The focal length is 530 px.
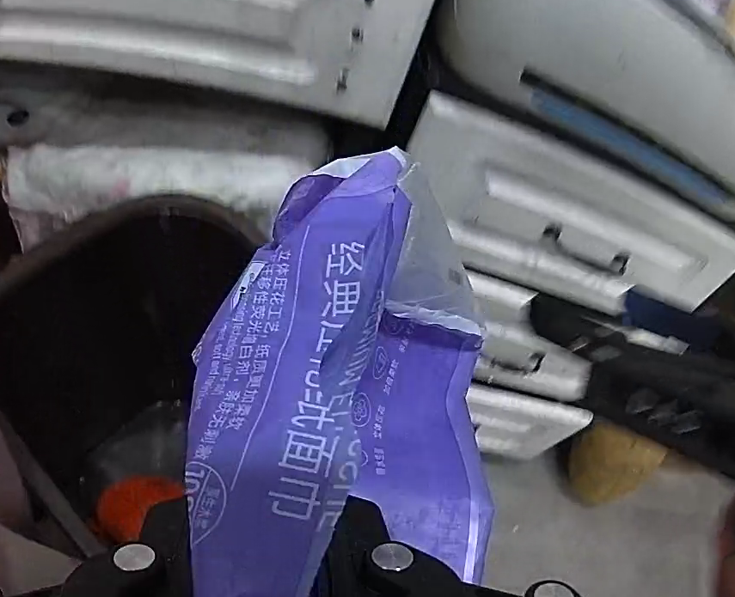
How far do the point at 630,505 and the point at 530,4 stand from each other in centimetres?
102.1

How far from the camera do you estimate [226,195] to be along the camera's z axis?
45.2 centimetres

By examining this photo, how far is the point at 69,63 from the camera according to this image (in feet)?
1.192

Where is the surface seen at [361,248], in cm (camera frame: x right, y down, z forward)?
(-0.1, -1.0, 10.6)

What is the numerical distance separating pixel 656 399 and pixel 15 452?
0.906 ft

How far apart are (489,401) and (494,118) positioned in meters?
0.412

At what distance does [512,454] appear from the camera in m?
0.853

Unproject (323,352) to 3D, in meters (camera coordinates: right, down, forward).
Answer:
(-0.008, 0.009, 0.092)

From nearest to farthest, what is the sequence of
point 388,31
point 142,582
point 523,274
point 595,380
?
point 142,582
point 595,380
point 388,31
point 523,274

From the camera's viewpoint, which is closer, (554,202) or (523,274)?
(554,202)

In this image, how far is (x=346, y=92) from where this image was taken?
0.394m

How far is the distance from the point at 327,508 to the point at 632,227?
0.515 m

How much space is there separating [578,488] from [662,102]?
75.7cm

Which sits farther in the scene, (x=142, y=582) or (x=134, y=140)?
(x=134, y=140)

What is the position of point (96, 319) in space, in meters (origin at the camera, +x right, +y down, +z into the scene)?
(-0.202, 0.014, 0.360)

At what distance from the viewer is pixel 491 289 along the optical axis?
0.566 meters

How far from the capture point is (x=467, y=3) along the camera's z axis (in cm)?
33.3

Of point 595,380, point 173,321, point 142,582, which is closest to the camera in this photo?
point 142,582

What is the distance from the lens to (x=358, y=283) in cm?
10.1

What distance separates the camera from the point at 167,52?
14.33 inches

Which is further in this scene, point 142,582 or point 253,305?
point 253,305

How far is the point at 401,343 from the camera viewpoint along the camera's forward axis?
158 millimetres

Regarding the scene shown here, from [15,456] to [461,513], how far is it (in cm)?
21.6
